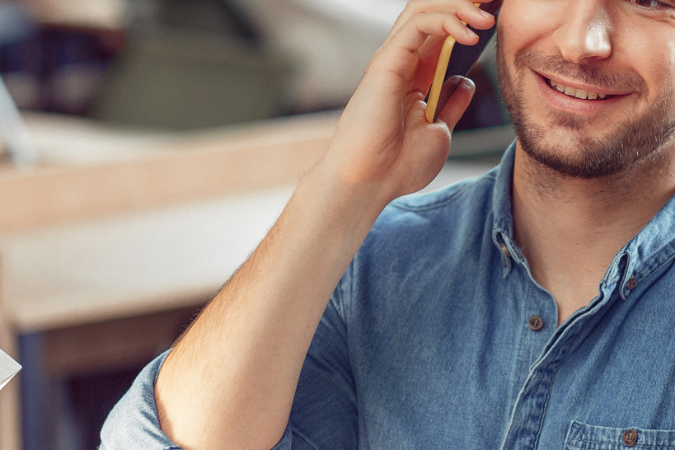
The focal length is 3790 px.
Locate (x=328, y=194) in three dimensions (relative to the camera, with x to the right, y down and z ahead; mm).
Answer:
(-7, -23, 2845)

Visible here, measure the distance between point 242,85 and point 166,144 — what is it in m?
0.39

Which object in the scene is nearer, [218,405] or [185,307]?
[218,405]

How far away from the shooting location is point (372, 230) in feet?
10.2

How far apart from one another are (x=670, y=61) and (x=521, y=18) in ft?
0.40

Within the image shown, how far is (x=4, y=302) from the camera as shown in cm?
478

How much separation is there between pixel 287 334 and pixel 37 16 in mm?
8585

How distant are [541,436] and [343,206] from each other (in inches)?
9.1

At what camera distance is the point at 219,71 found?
304 inches

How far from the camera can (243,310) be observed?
9.26 feet

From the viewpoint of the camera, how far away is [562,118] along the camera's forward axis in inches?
109

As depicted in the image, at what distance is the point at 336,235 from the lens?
2837mm

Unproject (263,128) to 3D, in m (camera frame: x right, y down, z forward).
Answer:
(-0.14, -0.19, 7.40)

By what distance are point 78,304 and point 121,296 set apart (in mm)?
110

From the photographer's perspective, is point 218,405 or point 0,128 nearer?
point 218,405

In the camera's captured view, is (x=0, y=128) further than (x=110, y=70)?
No

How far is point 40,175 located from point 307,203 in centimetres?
327

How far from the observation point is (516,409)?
2.82m

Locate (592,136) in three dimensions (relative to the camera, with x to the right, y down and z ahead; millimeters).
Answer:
(186, -65, 2769)

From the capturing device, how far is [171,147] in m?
6.63

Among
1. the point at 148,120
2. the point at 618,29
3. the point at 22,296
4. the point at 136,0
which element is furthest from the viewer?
the point at 136,0

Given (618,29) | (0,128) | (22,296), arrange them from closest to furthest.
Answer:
(618,29) → (22,296) → (0,128)

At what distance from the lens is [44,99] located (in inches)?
440
